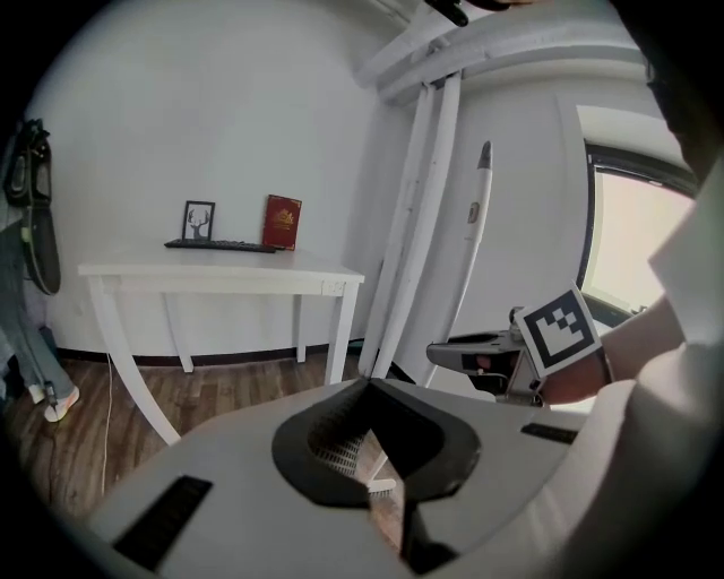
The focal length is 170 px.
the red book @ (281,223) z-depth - 80.2 cm.
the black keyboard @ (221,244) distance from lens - 51.9 cm.
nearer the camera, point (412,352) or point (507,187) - Point (507,187).
